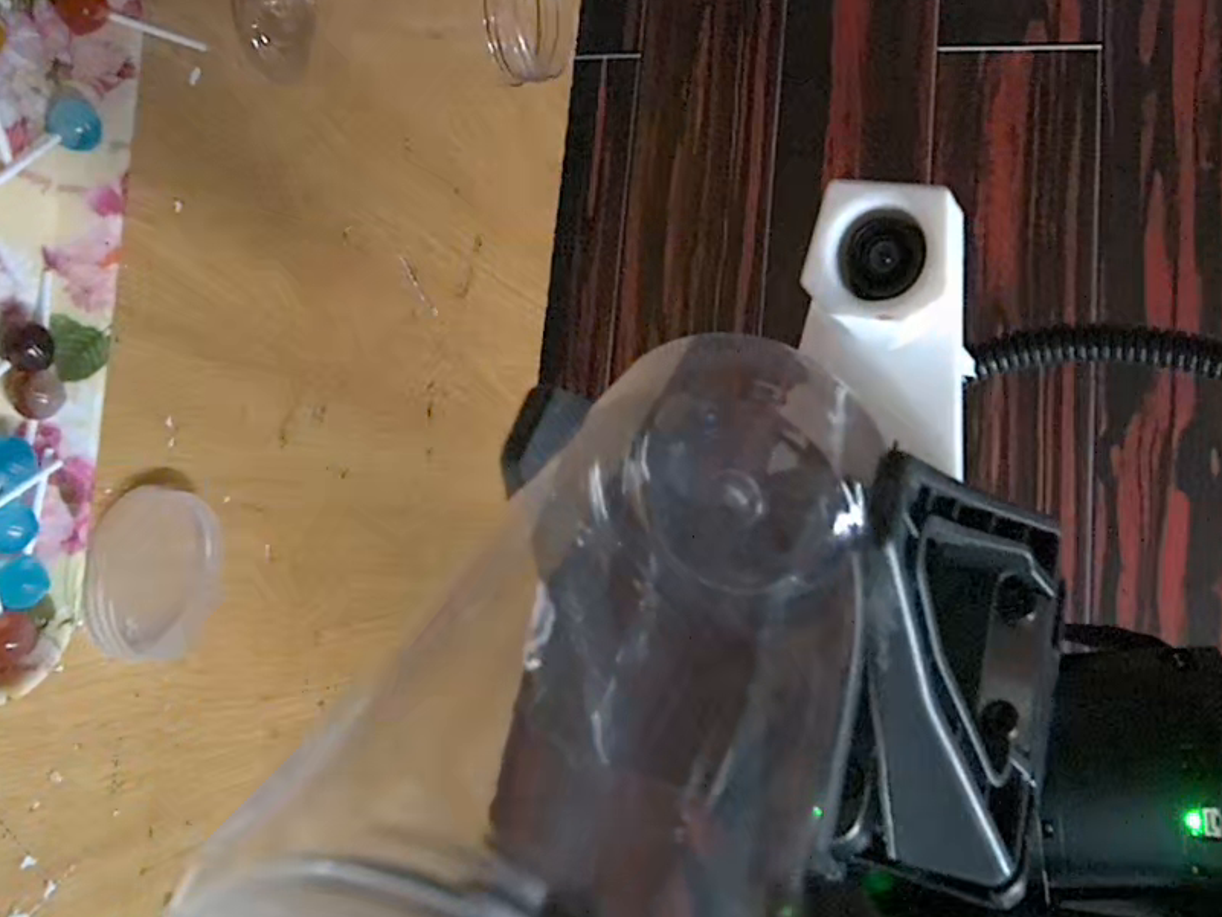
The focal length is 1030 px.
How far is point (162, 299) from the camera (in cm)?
36.2
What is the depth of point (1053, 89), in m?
0.72
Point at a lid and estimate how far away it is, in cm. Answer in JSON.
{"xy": [150, 562], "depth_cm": 36.2}
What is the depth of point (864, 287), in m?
0.24
